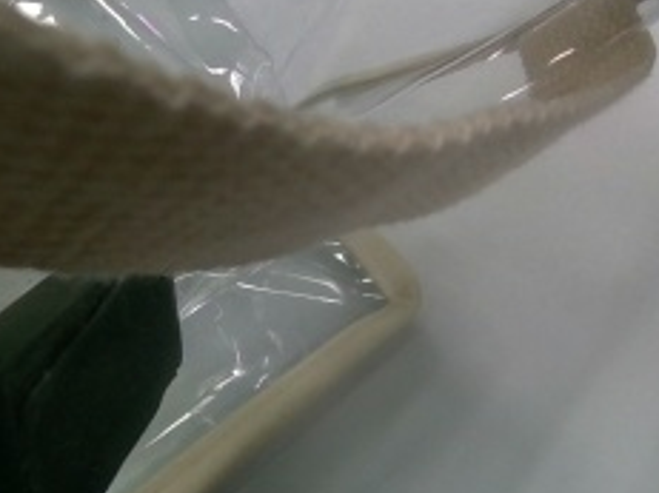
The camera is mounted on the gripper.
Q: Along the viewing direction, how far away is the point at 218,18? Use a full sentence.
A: From the lens, the point at 218,18 is about 26.3 centimetres away.
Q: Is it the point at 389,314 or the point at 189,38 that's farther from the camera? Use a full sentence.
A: In terms of distance to the camera, between the point at 389,314 and the point at 189,38 the larger belongs to the point at 189,38.
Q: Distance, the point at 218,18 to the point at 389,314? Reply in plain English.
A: Straight-line distance, the point at 218,18 to the point at 389,314: 16.1 centimetres.
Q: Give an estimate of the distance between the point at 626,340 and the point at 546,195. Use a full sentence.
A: A string stretched from the point at 626,340 to the point at 546,195 would measure 6.2 centimetres.
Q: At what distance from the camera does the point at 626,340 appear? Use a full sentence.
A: Measured from the camera, the point at 626,340 is 18.8 centimetres away.
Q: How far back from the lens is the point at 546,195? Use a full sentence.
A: From the look of it, the point at 546,195 is 22.5 centimetres from the camera.
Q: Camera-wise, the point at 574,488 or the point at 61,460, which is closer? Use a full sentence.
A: Measured from the camera, the closer of the point at 574,488 and the point at 61,460 is the point at 61,460.
